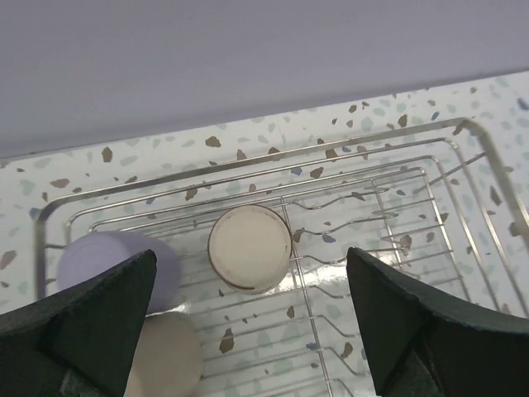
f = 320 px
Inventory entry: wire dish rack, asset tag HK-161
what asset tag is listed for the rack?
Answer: The rack's asset tag is HK-161.
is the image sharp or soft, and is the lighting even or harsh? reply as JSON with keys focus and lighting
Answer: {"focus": "soft", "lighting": "even"}
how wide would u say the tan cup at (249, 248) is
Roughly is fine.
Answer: Approx. 67 millimetres
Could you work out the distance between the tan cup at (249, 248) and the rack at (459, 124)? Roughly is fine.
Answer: Approx. 231 millimetres
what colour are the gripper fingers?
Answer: Black
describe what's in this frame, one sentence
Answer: A wire rack holding a few rounded cup-like objects sits on a speckled surface, with two gripper fingers reaching in from the bottom.
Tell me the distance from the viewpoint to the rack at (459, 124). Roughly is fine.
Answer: Approx. 303 millimetres
